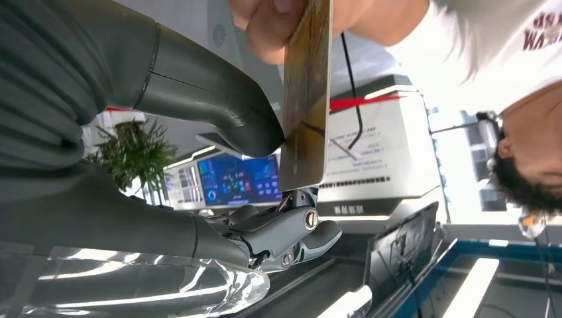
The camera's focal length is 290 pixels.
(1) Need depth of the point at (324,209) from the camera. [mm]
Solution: 7244 millimeters
